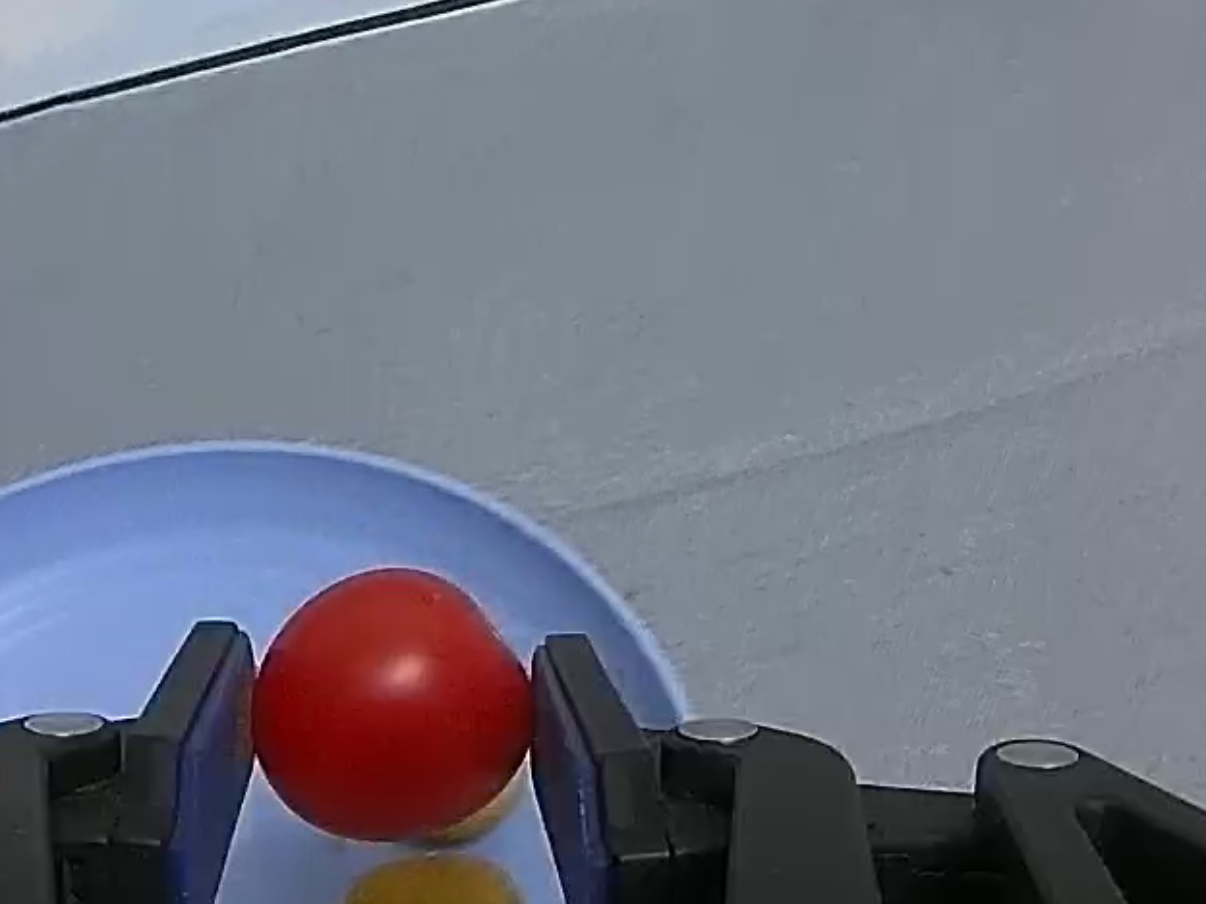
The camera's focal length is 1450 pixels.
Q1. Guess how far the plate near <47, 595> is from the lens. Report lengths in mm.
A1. 290 millimetres

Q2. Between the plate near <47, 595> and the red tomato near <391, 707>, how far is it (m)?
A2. 0.174 metres

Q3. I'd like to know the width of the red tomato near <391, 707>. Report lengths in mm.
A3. 27 millimetres

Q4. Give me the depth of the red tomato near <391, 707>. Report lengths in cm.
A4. 13.3 centimetres

